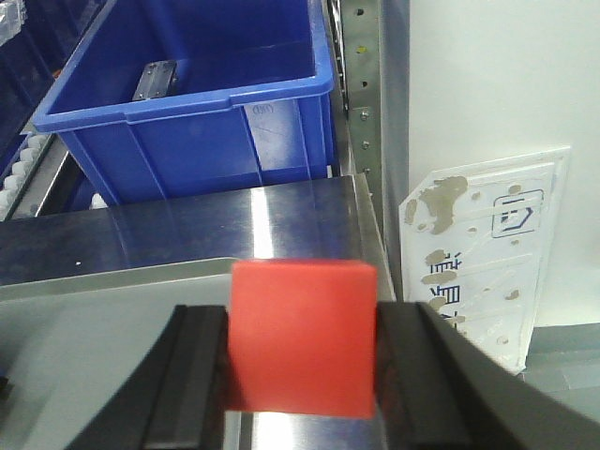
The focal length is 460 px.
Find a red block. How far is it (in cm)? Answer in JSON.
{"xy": [301, 344], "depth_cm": 10.5}
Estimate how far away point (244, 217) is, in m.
0.55
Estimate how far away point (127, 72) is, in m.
0.77
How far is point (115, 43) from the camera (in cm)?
73.4
